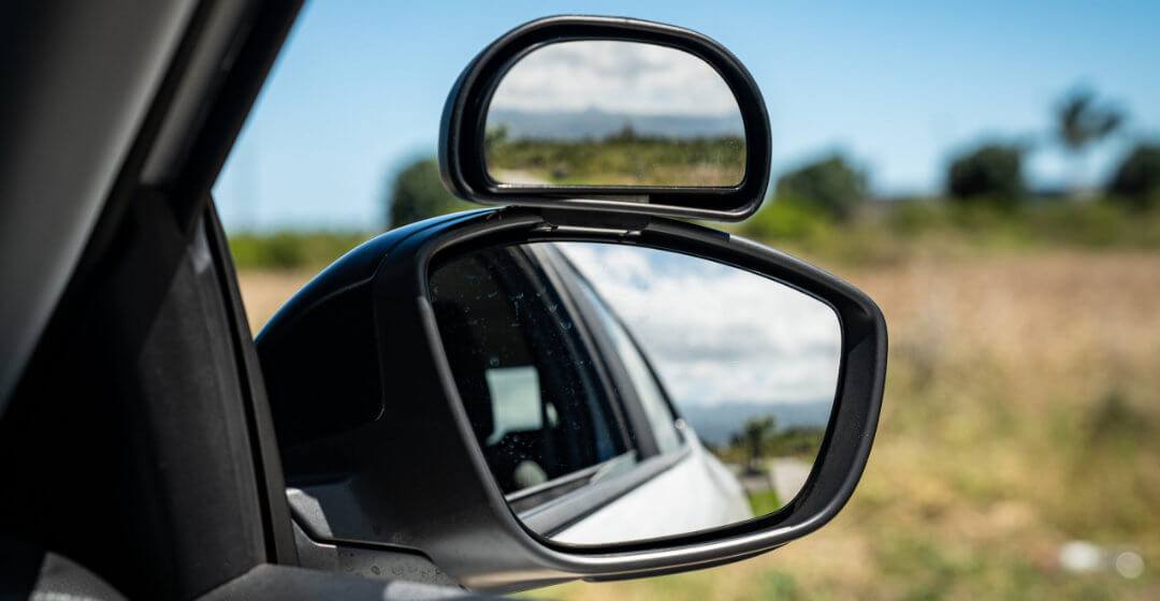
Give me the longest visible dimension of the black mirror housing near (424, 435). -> 22.4 cm.
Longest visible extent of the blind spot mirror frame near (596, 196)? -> 11.6 cm.
